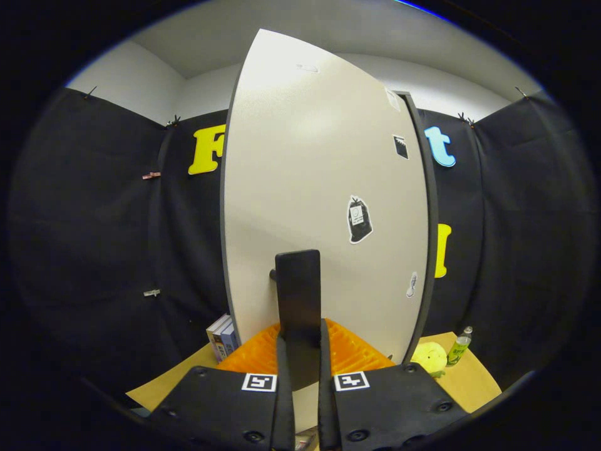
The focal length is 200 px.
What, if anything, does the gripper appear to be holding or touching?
The gripper appears to be at a flat black handle on the front of the door.

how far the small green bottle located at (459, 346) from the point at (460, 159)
Roughly 104.1 cm.

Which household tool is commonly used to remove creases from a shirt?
An iron

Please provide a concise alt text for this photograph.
A wide-angle view from a gripper facing a tall off-white door, with dark curtains and colourful letters on either side.

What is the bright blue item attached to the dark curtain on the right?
A letter "t"

